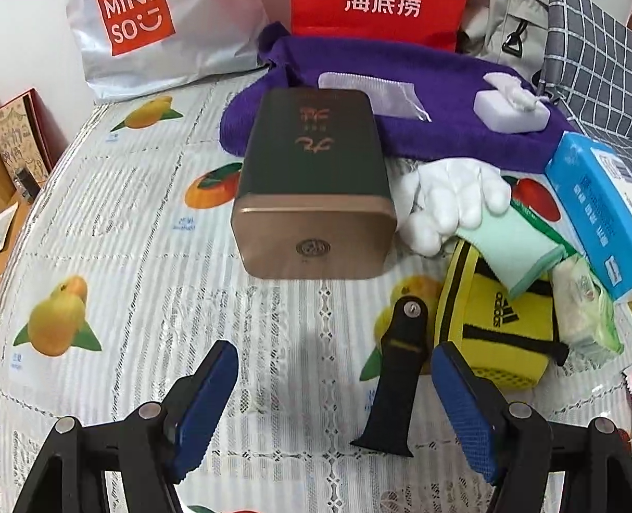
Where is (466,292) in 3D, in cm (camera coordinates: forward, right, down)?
(17.0, 8.7, 2.1)

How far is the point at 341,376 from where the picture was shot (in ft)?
0.53

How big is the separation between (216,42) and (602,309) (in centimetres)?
42.8

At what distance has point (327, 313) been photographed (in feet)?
0.60

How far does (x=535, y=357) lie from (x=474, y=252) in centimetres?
7.5

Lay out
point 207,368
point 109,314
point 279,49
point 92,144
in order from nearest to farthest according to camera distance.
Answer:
point 207,368, point 109,314, point 92,144, point 279,49

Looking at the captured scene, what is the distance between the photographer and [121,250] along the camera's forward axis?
204 millimetres

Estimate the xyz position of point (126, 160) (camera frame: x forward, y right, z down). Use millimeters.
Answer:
(260, -183, -93)

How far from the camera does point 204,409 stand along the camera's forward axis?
3.21 inches

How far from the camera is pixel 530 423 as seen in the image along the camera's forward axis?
0.198ft

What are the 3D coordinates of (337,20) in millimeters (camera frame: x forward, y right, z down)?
(327, 23, -302)

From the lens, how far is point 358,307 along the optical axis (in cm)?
18.5

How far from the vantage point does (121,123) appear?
0.971ft

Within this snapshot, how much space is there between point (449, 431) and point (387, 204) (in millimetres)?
124

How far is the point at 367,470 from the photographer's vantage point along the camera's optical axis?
0.435 feet

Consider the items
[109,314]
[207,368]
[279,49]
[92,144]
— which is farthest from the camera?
[279,49]

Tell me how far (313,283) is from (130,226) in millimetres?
149

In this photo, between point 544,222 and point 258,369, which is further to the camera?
point 544,222

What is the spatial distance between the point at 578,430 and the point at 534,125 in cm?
34.0

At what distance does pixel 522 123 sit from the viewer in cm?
27.3

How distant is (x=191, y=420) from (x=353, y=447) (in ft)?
0.33

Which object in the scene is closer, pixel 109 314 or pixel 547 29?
pixel 109 314

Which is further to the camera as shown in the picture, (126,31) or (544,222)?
(126,31)
